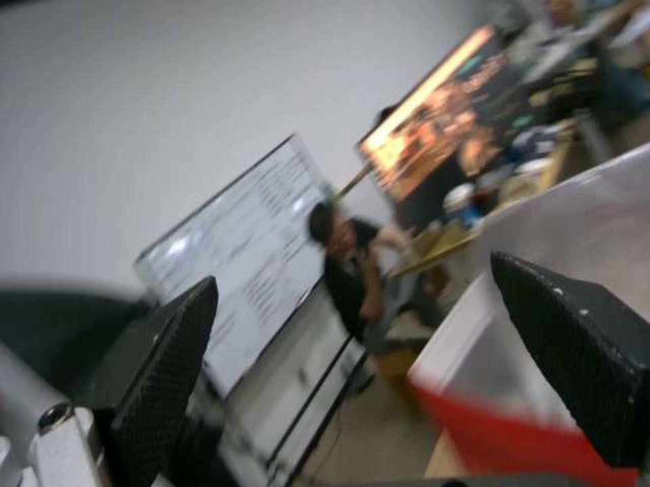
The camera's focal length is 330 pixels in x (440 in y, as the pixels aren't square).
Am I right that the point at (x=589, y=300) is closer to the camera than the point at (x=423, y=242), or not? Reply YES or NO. YES
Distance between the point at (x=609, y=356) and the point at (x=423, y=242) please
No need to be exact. 144 cm
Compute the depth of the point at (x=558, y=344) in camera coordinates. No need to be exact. 9 cm
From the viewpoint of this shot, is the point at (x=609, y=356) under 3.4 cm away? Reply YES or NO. NO
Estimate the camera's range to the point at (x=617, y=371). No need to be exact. 7 cm
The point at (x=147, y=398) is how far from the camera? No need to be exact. 8 cm
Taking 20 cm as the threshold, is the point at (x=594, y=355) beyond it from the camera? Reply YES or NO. NO
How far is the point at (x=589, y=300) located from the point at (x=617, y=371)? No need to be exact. 2 cm
